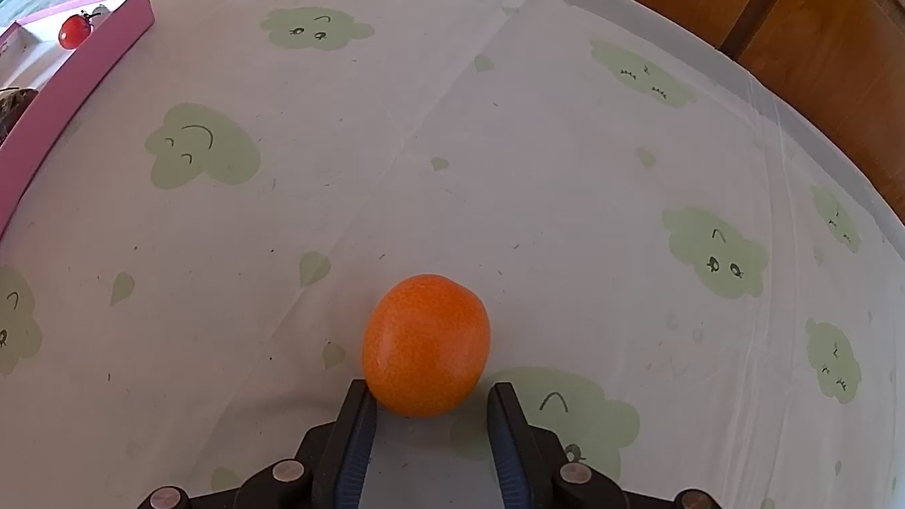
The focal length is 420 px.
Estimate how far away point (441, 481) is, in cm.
11.4
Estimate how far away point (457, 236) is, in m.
0.15
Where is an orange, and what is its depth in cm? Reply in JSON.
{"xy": [426, 334], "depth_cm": 10.4}
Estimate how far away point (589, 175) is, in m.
0.17
